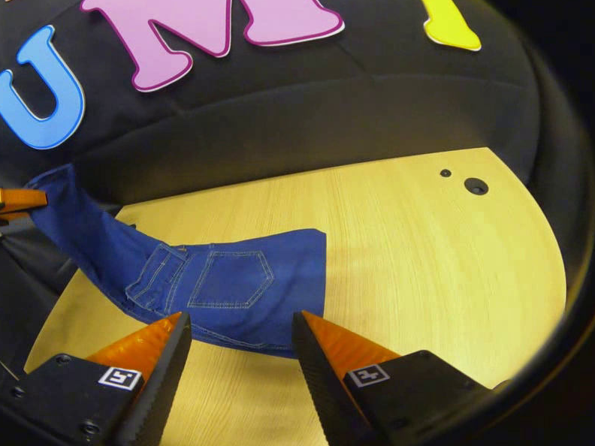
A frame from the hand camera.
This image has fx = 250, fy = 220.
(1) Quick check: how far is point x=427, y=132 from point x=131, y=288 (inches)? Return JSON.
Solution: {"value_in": 26.6}
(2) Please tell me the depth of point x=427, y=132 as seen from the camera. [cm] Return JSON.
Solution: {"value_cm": 44.0}
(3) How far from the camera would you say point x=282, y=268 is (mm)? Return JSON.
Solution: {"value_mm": 333}
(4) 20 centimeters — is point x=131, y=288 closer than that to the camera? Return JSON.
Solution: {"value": false}
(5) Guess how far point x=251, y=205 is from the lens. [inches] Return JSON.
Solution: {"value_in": 20.2}
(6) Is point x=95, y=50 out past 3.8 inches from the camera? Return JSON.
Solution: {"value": true}
